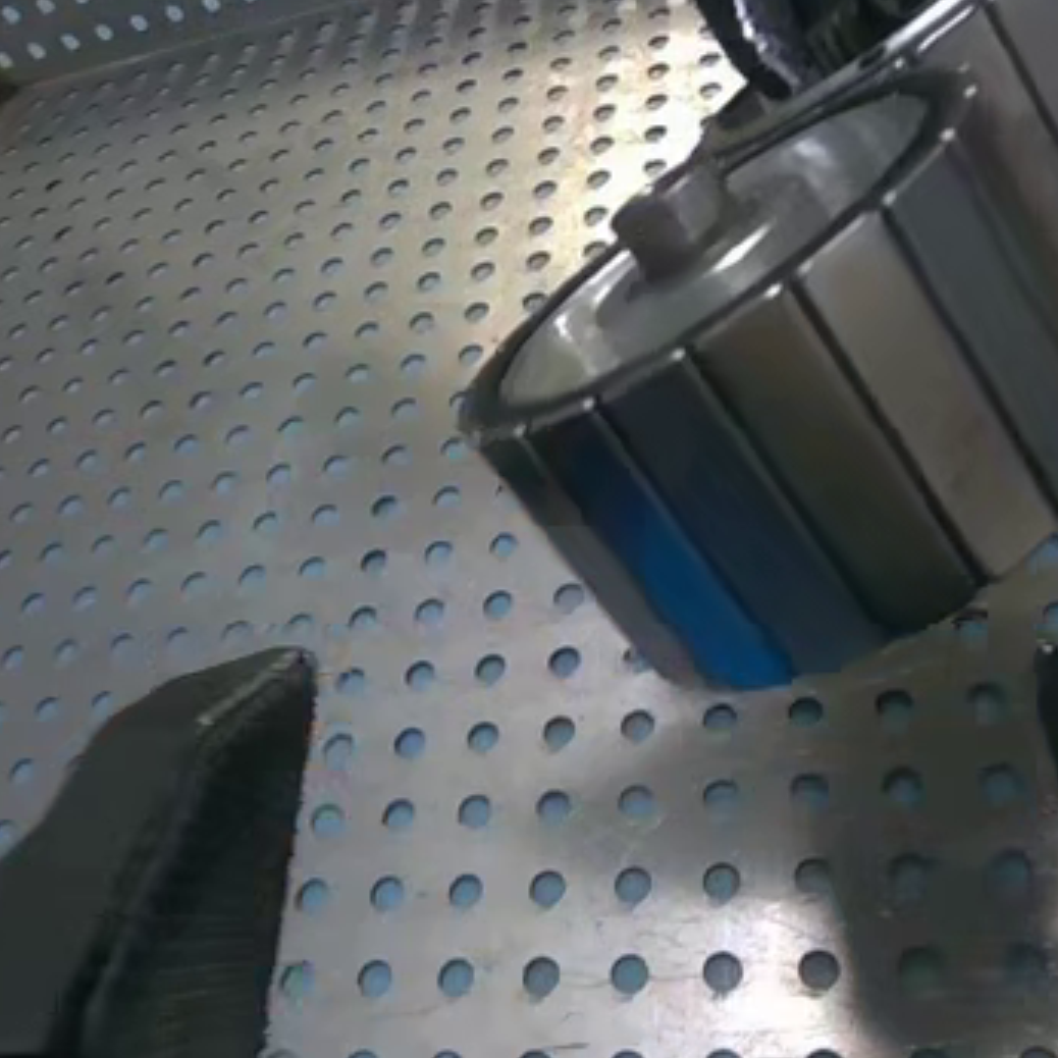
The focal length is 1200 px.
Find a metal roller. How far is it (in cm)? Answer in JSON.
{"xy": [824, 399], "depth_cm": 6.7}
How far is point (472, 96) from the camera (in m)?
0.347
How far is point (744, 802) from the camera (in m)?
0.196
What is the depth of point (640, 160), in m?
0.306
